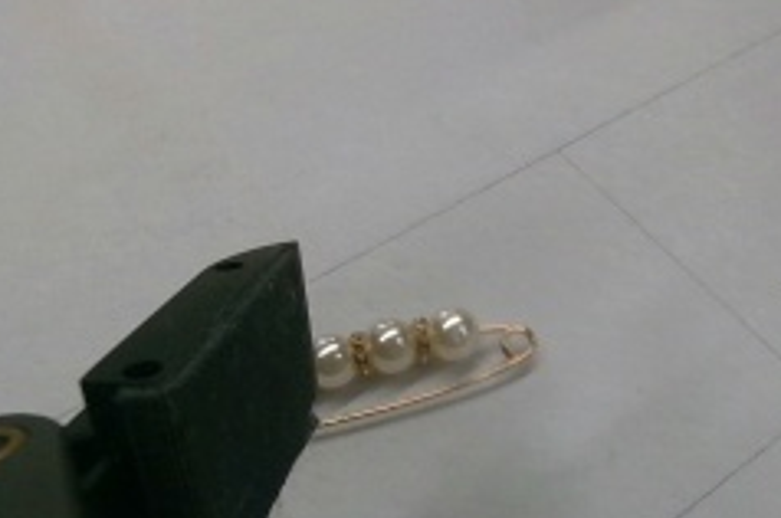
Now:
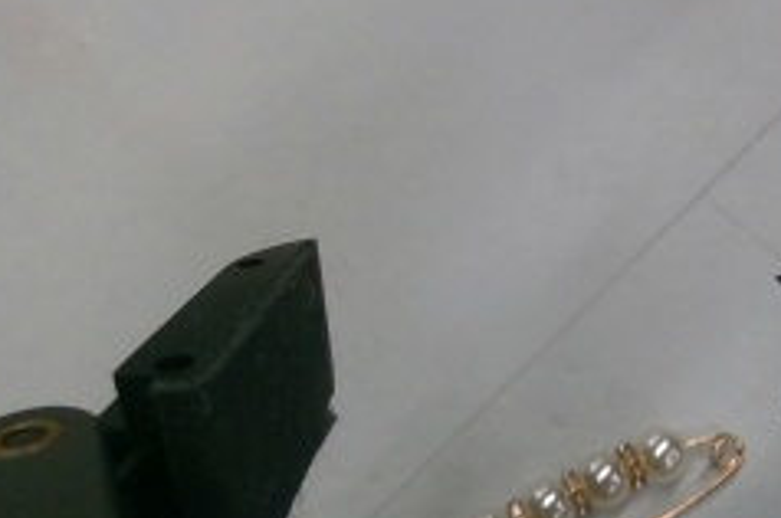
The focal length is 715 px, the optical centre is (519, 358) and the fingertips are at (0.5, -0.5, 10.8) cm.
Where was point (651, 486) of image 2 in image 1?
[442, 363]
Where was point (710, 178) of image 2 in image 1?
[567, 141]
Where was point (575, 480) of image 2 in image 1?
[363, 338]
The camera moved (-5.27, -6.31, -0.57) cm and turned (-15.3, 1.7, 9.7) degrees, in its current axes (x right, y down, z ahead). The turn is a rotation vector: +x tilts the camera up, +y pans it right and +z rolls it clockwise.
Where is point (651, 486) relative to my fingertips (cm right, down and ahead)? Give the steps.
Same point in image 1: (442, 363)
Lens distortion: small
With the camera's turn undone = (442, 363) rotated by (15.3, -1.7, -9.7) degrees = (403, 184)
Shift in y = 184 - 486 = -302 px
Pixels from centre = 184 - 358 = -174 px
Depth = (focal length * move down - pixels from centre * move ahead) / shift = (715 * (-6.31) - (-174) * (-0.57)) / (-302) = (-4511.65 - 99.18) / (-302) = -4610.83 / (-302) = 15.3 cm
Right of the camera = (x - centre x) * depth / focal length = (651 - 519) * 15.3 / 715 = 2.8 cm
Down from the camera = (y - centre y) * depth / focal length = (486 - 358) * 15.3 / 715 = 2.7 cm
Offset = (right, down, depth) - fingertips = (2.8, 2.7, 15.3) - (0.5, -0.5, 10.8) = (2.3, 3.2, 4.5) cm
Between the fingers? no
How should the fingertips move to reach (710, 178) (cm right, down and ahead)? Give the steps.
Same point in image 1: (567, 141)
Lens distortion: small
With the camera's turn undone = (567, 141) rotated by (15.3, -1.7, -9.7) degrees = (491, -95)
Shift in y = -95 - 178 = -273 px
Pixels from centre = -95 - 358 = -453 px
Depth = (focal length * move down - pixels from centre * move ahead) / shift = (715 * (-6.31) - (-453) * (-0.57)) / (-273) = (-4511.65 - 258.21) / (-273) = -4769.86 / (-273) = 17.5 cm
Right of the camera = (x - centre x) * depth / focal length = (710 - 519) * 17.5 / 715 = 4.7 cm
Down from the camera = (y - centre y) * depth / focal length = (178 - 358) * 17.5 / 715 = -4.4 cm
Offset = (right, down, depth) - fingertips = (4.7, -4.4, 17.5) - (0.5, -0.5, 10.8) = (4.2, -3.9, 6.7) cm
Between the fingers? no
